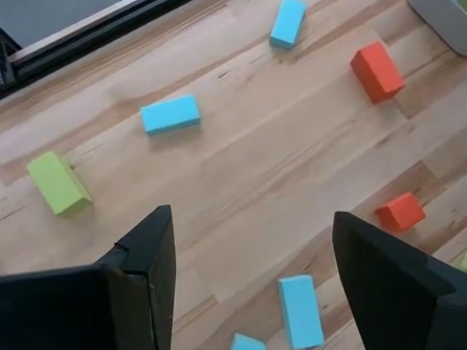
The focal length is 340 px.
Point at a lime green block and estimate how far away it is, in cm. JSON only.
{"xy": [54, 178], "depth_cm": 32.9}
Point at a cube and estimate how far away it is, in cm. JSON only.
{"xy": [399, 214], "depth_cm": 34.4}
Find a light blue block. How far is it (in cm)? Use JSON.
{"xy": [296, 293], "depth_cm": 32.4}
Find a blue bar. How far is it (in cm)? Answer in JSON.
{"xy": [292, 8], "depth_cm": 41.2}
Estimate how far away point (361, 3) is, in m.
0.439
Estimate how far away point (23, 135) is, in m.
0.366
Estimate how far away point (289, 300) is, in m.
0.322
